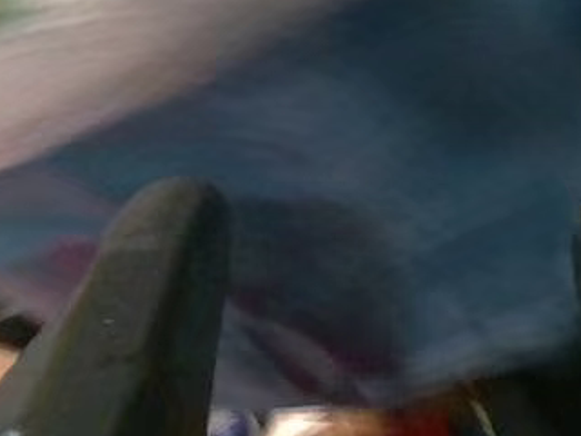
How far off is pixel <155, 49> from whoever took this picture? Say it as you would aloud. Twenty-one centimetres.
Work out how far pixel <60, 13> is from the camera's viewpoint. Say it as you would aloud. Eighteen centimetres.
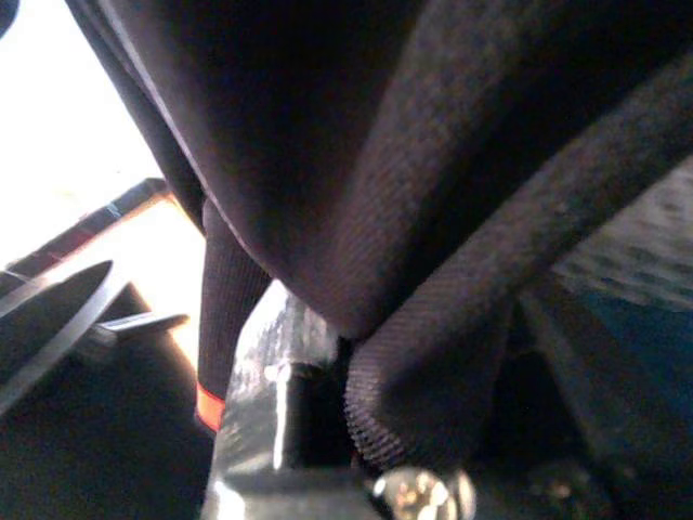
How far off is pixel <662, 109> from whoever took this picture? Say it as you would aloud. Five centimetres.
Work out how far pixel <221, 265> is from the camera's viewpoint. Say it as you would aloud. Nine centimetres.
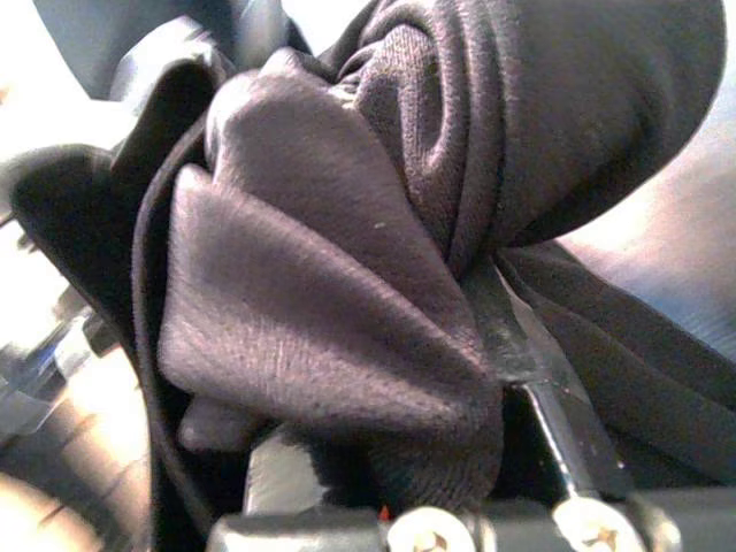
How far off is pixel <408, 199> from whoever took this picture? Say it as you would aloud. Six centimetres.
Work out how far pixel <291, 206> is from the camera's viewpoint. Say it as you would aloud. Six centimetres.
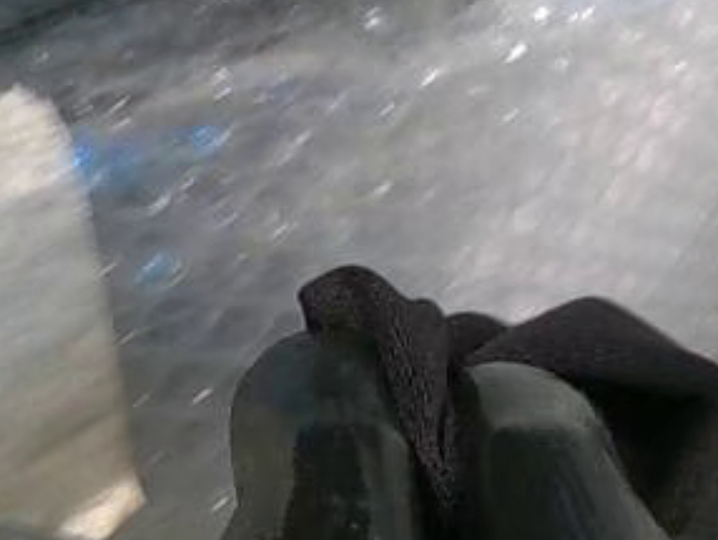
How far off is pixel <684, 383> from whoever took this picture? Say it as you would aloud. Twelve centimetres.
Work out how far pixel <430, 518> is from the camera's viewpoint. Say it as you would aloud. Seven centimetres.
